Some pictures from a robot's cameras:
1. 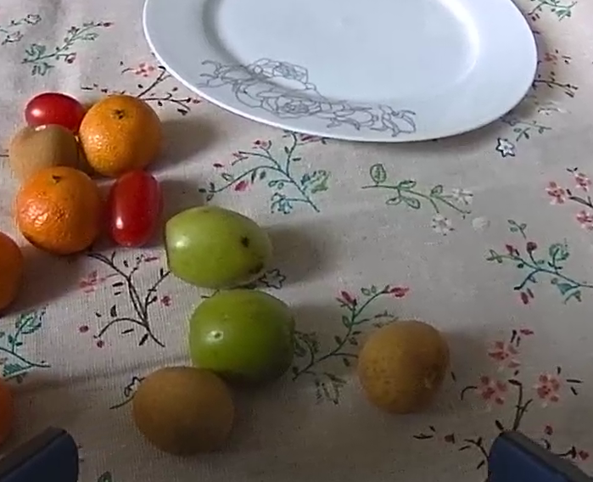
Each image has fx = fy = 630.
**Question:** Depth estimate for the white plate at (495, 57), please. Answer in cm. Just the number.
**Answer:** 31

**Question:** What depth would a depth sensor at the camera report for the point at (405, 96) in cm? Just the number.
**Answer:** 29

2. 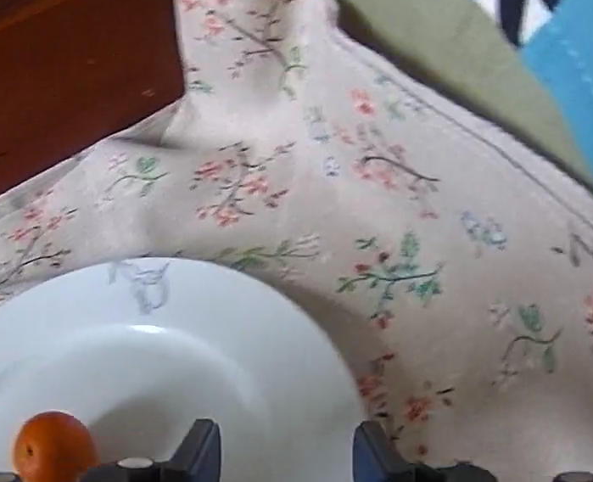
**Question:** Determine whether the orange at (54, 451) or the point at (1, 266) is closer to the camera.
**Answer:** orange at (54, 451)

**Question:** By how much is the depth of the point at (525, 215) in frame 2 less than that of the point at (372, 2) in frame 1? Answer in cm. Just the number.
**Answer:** 18

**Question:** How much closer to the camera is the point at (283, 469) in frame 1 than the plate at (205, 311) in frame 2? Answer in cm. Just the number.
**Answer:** 6

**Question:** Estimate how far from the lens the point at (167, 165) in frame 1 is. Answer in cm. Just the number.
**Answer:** 25

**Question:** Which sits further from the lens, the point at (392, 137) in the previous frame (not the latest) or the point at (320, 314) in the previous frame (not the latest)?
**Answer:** point at (392, 137) in the previous frame (not the latest)

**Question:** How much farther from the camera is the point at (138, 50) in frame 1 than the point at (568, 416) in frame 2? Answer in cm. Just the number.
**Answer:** 14

